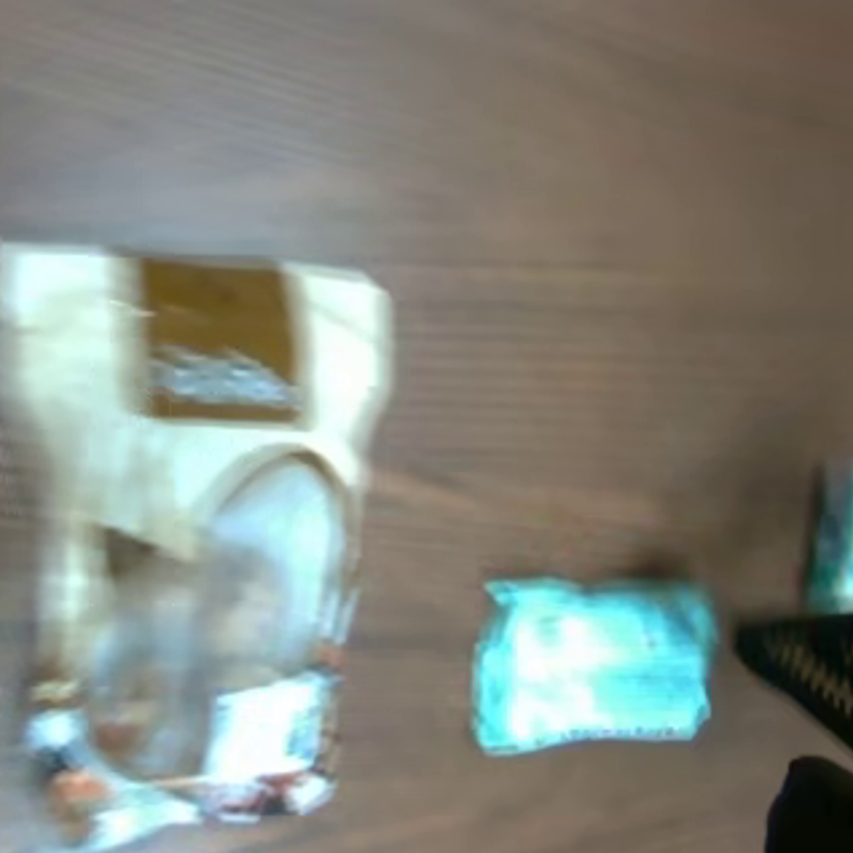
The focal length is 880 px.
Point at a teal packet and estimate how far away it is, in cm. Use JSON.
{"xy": [594, 653], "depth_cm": 41.8}
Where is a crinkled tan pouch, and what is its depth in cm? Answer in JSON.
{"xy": [194, 374], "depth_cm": 31.3}
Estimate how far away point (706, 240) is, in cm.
43.9
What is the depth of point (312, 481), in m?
0.346
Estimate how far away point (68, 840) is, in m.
0.352
